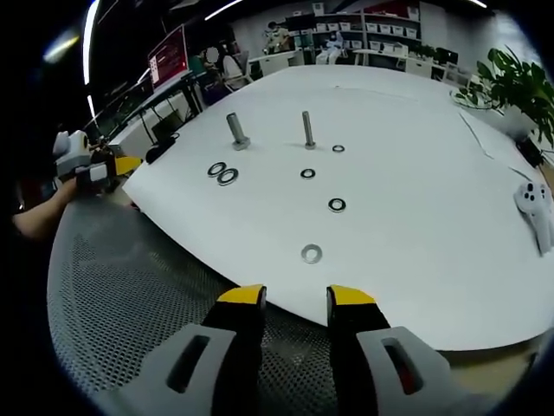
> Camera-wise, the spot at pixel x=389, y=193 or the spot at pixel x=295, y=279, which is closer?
the spot at pixel x=295, y=279
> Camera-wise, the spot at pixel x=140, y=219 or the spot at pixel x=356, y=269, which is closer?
the spot at pixel x=356, y=269
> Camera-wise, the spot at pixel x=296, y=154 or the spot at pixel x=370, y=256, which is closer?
the spot at pixel x=370, y=256
